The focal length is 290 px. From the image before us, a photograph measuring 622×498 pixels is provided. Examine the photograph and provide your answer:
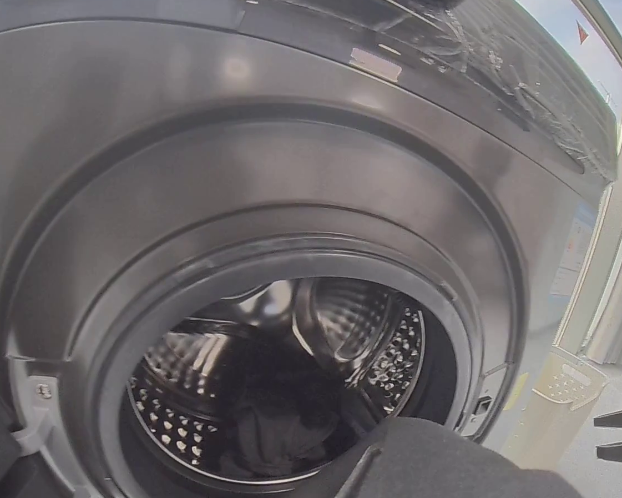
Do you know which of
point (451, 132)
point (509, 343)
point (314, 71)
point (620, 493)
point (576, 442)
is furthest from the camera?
point (576, 442)

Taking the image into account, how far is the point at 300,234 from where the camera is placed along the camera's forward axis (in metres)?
0.16

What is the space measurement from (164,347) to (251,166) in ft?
1.36

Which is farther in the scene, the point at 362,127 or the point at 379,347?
the point at 379,347

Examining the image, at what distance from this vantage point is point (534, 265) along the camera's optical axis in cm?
20.3

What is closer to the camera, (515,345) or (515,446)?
(515,345)

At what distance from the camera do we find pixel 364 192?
16.0cm

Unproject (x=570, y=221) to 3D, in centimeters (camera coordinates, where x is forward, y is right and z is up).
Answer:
(20.3, 24.0, 3.6)

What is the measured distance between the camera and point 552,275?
0.702 feet

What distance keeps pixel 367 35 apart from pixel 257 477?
0.41 meters

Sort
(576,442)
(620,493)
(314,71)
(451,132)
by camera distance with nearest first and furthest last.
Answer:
(314,71)
(451,132)
(620,493)
(576,442)

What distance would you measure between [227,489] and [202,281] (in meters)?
0.27

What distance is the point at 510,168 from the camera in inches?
6.67

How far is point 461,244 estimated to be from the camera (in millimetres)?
183

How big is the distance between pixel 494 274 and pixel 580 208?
132 millimetres

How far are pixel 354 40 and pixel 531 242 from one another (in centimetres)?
20.1

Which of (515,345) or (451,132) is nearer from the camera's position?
(451,132)

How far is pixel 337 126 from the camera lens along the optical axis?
14.4 centimetres

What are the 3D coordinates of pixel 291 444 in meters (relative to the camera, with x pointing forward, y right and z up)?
(0.322, -0.038, -0.243)

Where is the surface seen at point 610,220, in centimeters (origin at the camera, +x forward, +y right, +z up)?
(114.8, 176.7, 26.0)

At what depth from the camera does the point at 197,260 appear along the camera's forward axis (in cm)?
14.8

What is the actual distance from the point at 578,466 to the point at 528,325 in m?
0.93

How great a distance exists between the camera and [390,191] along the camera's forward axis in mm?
162
